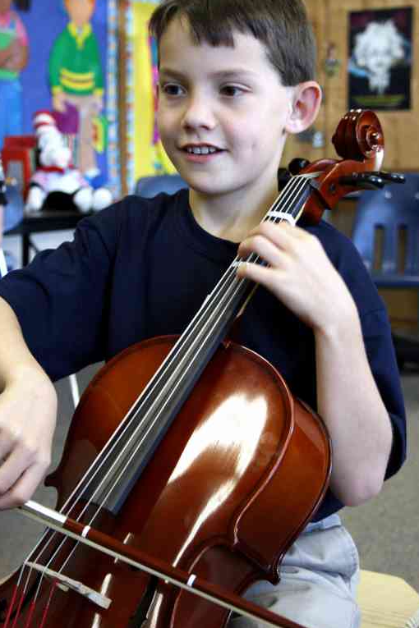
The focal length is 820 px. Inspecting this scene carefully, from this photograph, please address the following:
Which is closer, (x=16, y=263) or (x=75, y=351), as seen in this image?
(x=75, y=351)

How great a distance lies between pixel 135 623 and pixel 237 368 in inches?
9.2

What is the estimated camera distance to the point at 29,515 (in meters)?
0.59

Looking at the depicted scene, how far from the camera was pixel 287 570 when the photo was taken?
806 millimetres

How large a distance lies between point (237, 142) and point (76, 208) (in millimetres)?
2377

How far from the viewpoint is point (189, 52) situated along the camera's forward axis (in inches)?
31.4

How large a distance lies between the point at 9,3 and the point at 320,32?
68.7 inches

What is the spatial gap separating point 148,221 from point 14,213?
1.50 m

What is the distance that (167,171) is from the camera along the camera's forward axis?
3949 millimetres

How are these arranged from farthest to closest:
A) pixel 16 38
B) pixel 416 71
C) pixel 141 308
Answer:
pixel 416 71 > pixel 16 38 > pixel 141 308

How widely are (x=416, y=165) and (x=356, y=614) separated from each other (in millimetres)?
3538

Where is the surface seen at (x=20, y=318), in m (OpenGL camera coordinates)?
(-0.20, -0.01, -0.86)

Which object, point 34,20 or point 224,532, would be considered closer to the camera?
point 224,532

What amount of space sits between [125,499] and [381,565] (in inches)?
49.0

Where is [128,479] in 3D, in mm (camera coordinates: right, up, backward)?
(-66, -134, -665)

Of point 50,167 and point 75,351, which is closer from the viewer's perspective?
point 75,351

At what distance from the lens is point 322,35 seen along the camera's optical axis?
410cm

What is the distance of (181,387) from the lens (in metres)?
0.71

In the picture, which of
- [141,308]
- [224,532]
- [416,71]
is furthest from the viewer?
[416,71]

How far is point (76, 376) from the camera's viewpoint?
3157 mm

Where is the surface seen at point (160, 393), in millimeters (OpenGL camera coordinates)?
(-43, -70, -721)

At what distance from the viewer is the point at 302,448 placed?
27.5 inches

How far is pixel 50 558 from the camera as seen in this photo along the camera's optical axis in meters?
0.64
